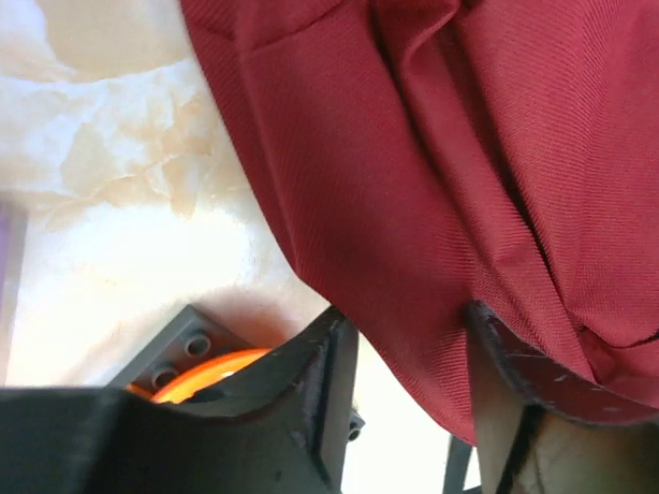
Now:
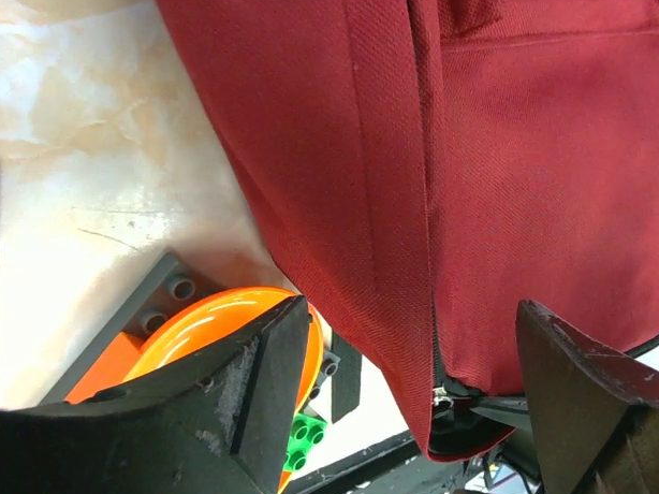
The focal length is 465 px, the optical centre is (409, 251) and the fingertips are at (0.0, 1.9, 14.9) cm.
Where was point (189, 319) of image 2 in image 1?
[206, 374]
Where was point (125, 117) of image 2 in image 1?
[155, 171]
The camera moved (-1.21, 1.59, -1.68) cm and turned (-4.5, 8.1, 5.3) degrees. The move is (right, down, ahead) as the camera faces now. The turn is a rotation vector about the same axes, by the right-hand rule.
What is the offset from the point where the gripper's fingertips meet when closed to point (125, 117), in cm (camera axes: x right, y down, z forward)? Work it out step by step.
Match in image 1: (155, 171)
Lens distortion: small
Without the rotation = (155, 171) rotated by (4.5, -8.1, -5.3) degrees = (48, 153)
Parallax in x = 48 - 125 = -77 px
Pixels from centre = 48 - 409 = -361 px
Depth = (focal length * move right - pixels from centre * move ahead) / parallax = (465 * (-1.21) - (-361) * (-1.68)) / (-77) = (-562.65 - 606.48) / (-77) = -1169.13 / (-77) = 15.2 cm
Right of the camera = (x - centre x) * depth / focal length = (125 - 409) * 15.2 / 465 = -9.3 cm
Down from the camera = (y - centre y) * depth / focal length = (117 - 251) * 15.2 / 465 = -4.4 cm
Offset = (right, down, depth) - fingertips = (-9.3, -4.4, 15.2) - (0.0, 1.9, 14.9) = (-9.3, -6.3, 0.3) cm
Between the fingers? no
